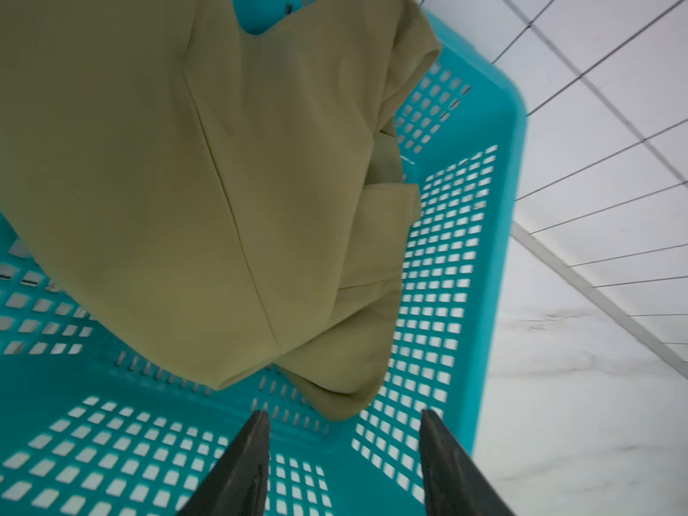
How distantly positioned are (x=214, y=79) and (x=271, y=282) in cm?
11.5

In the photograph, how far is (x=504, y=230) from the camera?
21.2 centimetres

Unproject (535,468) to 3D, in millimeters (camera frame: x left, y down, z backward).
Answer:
(-204, 212, -317)

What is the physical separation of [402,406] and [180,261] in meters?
0.171

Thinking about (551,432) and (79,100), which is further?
(551,432)

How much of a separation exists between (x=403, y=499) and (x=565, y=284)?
349 mm

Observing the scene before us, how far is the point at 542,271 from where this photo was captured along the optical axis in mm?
379

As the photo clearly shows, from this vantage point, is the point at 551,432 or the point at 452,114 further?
the point at 551,432

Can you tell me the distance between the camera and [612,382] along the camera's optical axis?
38.8cm

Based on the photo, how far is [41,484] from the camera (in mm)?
118

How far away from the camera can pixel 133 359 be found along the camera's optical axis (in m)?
0.200

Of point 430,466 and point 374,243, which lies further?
point 374,243

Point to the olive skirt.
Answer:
[178,178]

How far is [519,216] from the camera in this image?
0.367 meters

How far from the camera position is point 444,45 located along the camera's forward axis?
0.722 ft

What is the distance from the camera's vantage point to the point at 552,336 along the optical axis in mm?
363

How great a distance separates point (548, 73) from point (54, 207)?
335mm

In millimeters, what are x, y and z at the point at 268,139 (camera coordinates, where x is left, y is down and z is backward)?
(47, -69, -180)
